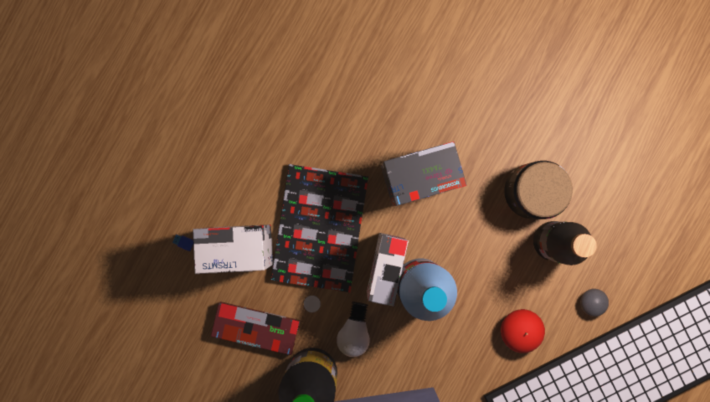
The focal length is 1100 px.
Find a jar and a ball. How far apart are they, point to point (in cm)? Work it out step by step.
Jar: at (538, 190), depth ≈ 153.6 cm
Ball: at (594, 302), depth ≈ 161.6 cm
Gap in the image plane ≈ 19.0 cm
Depth gap = 161.6 - 153.6 = 8.0 cm
Distance = √(gap in the image plane² + depth gap²) = √(19.0² + 8.0²) = 20.6 cm
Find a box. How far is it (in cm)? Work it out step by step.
Location: (233, 249)
Edges: (231, 226), (233, 270)
Size in the image = √((233 - 231)² + (270 - 226)²) = 44 px
Physical size ≈ 6.0 cm
Depth = focal length × physical size / size in the image = 1100 × 6.0 / 44 = 150.0 cm
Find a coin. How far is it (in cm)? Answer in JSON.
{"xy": [311, 303], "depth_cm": 165.6}
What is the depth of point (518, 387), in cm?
163.9
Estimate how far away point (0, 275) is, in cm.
165.8
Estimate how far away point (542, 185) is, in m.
1.54
